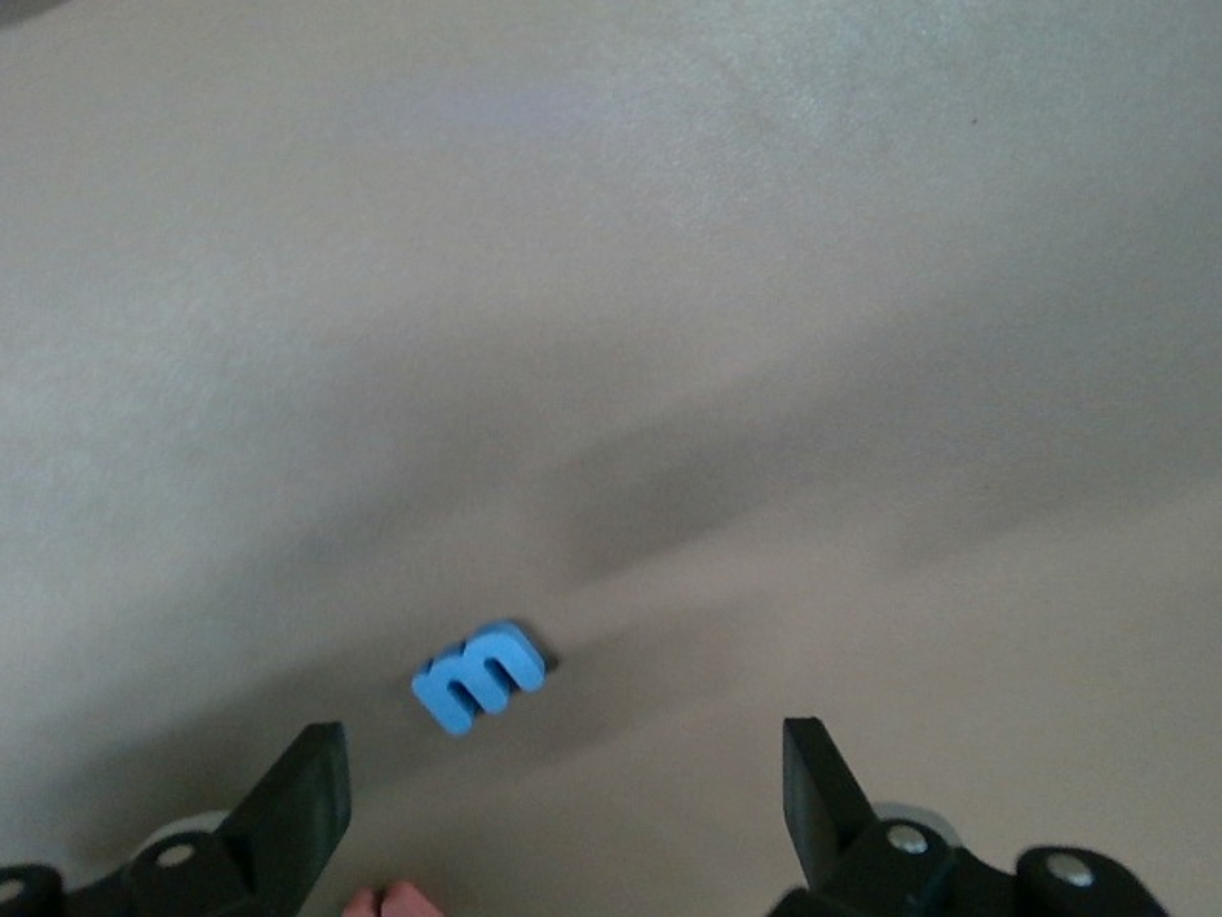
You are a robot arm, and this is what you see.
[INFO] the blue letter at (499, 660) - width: 2.5 cm
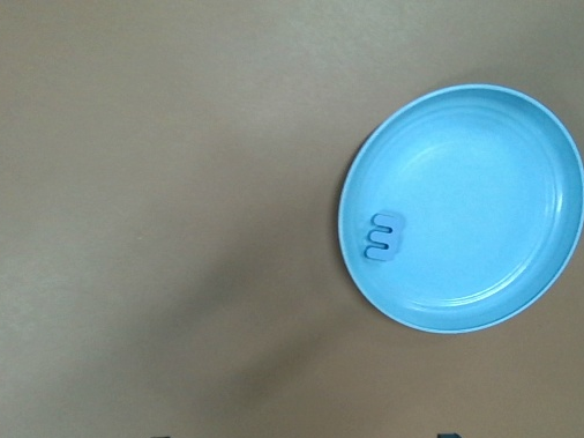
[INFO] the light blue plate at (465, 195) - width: 19.7 cm
